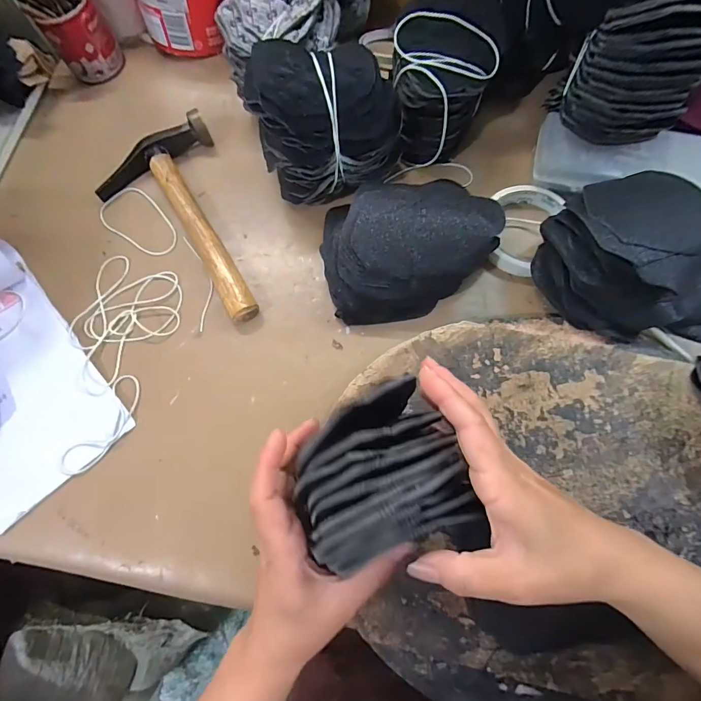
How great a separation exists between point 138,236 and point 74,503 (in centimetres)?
25.0

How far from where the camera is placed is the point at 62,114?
0.455 metres

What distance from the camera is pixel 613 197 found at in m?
0.319

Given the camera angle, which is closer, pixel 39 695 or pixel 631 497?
pixel 631 497

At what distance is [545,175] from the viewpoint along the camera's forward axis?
1.198 feet

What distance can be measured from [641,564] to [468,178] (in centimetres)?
34.8

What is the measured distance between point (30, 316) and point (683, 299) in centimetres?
56.4

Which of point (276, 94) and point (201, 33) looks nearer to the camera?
point (276, 94)

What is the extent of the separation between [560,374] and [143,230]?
1.355ft

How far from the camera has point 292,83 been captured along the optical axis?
0.307 meters

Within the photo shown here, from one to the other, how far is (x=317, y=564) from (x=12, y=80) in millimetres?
545

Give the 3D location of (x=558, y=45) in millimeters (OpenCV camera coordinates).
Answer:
(204, -300, 391)

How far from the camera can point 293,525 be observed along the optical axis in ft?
0.788

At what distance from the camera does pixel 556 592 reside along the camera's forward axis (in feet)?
0.654

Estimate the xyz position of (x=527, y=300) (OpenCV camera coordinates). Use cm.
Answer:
(16.0, -4.5, 36.1)

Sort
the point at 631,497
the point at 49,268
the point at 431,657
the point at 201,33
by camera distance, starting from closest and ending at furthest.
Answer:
the point at 431,657
the point at 631,497
the point at 49,268
the point at 201,33

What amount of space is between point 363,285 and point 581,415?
20.3cm

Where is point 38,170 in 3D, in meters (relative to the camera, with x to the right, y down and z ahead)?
(-0.343, -0.198, 0.438)

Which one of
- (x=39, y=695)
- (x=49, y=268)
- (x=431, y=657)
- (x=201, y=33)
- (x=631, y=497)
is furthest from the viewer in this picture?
(x=39, y=695)

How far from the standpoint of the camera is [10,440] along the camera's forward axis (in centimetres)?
33.3

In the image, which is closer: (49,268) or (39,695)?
(49,268)

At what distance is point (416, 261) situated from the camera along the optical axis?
1.054 ft

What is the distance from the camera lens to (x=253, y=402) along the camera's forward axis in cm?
34.5
